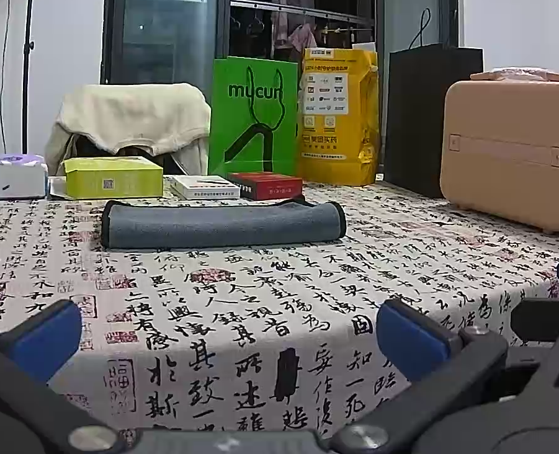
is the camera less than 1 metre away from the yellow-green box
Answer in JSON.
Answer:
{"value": true}
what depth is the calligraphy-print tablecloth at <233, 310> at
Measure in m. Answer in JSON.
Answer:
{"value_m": 0.37}
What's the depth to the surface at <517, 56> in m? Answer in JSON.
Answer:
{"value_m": 2.93}
